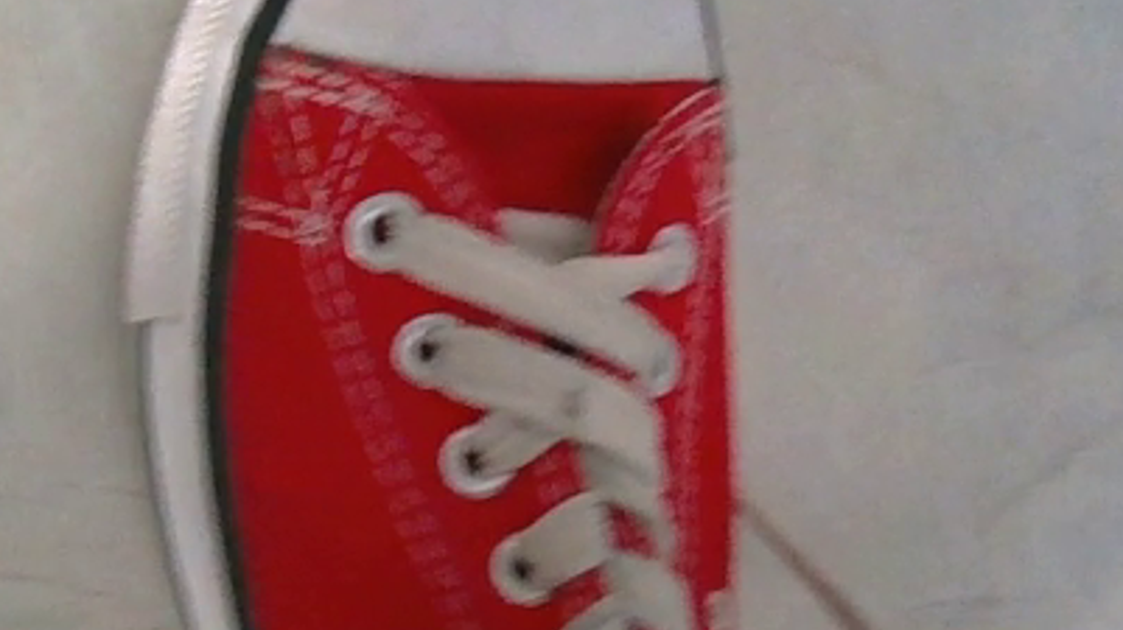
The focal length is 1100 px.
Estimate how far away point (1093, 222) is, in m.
0.272
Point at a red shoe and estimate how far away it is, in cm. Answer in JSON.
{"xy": [429, 228], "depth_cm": 14.1}
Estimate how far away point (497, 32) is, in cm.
14.6
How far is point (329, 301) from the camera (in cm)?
14.1
